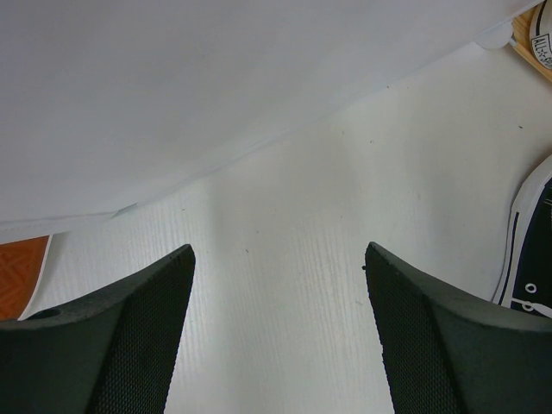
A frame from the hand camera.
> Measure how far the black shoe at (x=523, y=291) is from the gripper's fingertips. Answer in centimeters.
30.7 centimeters
